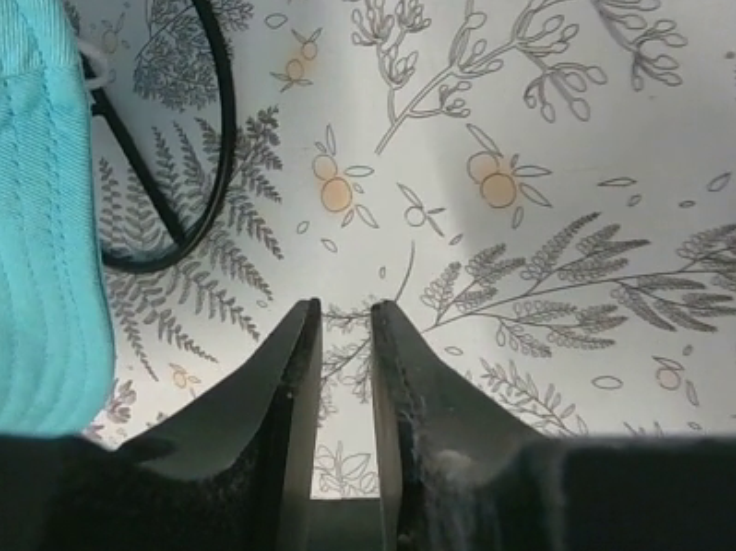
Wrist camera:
How far away does the surface at 58,417 sit from the point where this was shot?
[1] 33.5 centimetres
[2] 20.0 centimetres
Answer:
2
Depth of the surface at 172,406 from the viewer?
[1] 32.3 centimetres
[2] 61.0 centimetres
Answer:
1
How much distance separates the camera from the surface at 725,281?
[1] 12.1 centimetres
[2] 18.0 centimetres
Answer:
2
